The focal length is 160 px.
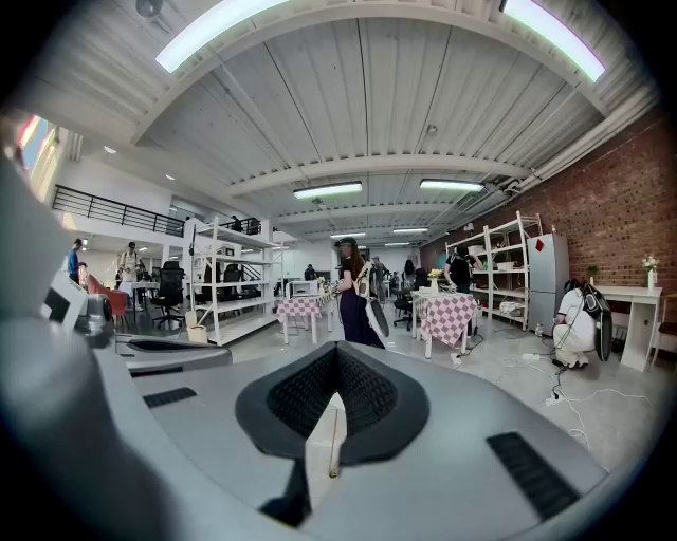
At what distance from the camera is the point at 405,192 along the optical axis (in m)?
3.34

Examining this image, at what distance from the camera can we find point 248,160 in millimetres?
2030

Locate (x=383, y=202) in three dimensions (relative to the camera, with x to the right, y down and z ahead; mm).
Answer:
(1150, -1669, 3875)

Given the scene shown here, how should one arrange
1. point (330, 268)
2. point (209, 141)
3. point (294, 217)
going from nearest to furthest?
point (209, 141) → point (294, 217) → point (330, 268)

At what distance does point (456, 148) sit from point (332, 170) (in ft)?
6.41

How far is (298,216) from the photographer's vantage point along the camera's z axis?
174.20 inches

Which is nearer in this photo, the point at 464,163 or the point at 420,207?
the point at 464,163

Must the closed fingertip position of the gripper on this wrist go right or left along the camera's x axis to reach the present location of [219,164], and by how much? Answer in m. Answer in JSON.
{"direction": "left", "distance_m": 1.914}

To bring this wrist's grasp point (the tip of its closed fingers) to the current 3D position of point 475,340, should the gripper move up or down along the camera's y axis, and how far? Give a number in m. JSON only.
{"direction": "down", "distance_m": 1.055}

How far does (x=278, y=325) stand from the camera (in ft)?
10.72

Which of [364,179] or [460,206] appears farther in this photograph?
[460,206]

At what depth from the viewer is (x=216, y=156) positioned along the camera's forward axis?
1777mm

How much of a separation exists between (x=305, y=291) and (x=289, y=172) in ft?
6.55

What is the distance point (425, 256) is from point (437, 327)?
15.281ft

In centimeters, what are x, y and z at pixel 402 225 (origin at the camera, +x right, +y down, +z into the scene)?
(223.9, -146.0, 531.1)

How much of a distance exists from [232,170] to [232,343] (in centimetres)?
290.8

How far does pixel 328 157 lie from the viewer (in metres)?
2.21

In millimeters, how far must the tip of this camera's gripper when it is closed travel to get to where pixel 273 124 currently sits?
2347

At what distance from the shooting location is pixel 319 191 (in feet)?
8.32

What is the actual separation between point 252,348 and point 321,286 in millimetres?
1475

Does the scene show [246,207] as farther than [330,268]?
No

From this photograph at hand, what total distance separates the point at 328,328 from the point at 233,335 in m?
1.71

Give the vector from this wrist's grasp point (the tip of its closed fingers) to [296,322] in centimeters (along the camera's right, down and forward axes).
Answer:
(-93.8, 120.5, 332.7)

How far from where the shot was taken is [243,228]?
24.755ft

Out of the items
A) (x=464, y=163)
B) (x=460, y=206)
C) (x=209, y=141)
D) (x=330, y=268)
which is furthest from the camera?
(x=330, y=268)

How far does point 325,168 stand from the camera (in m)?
2.25

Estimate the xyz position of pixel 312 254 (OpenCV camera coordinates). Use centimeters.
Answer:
(-91.3, -45.3, 552.6)
